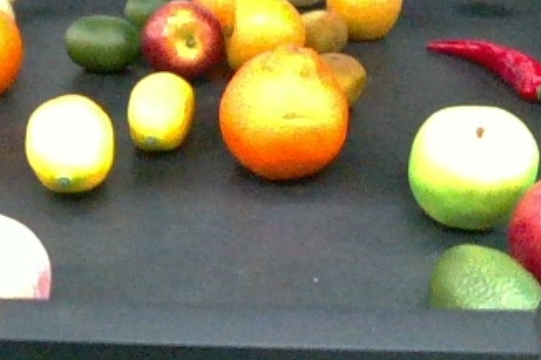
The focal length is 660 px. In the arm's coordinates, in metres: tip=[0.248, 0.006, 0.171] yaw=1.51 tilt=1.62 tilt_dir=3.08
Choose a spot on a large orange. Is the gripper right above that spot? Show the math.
Large orange: pixel (286, 110)
Spot straight below the gripper: below the picture
Offset right in the picture ≈ 0.044 m
Offset up in the picture ≈ 0.366 m
Picture right, in the arm's axes = (cos(yaw), sin(yaw)) = (cos(1.51), sin(1.51)) = (0.061, 0.998)
Picture up, in the arm's axes = (-sin(yaw), cos(yaw)) = (-0.998, 0.061)
Move = offset right × picture right + offset up × picture up = 0.044 × (0.061, 0.998) + 0.366 × (-0.998, 0.061) = (-0.363, 0.066) m
Goal = tip + move = (0.248, 0.006) + (-0.363, 0.066) = (-0.115, 0.072) m
Distance to move = √((-0.363)² + 0.066²) = 0.369 m
Lined up (within 0.02 m)? 0.369 ≥ 0.02, so no
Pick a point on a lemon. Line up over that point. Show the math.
Lemon: pixel (70, 140)
Spot straight below the gripper: below the picture
Offset right in the picture ≈ -0.112 m
Offset up in the picture ≈ 0.353 m
Picture right, in the arm's axes = (cos(yaw), sin(yaw)) = (cos(1.51), sin(1.51)) = (0.061, 0.998)
Picture up, in the arm's axes = (-sin(yaw), cos(yaw)) = (-0.998, 0.061)
Move = offset right × picture right + offset up × picture up = -0.112 × (0.061, 0.998) + 0.353 × (-0.998, 0.061) = (-0.359, -0.090) m
Goal = tip + move = (0.248, 0.006) + (-0.359, -0.090) = (-0.111, -0.084) m
Distance to move = √((-0.359)² + (-0.090)²) = 0.370 m
Already lined up (within 0.02 m)? 0.370 ≥ 0.02, so no
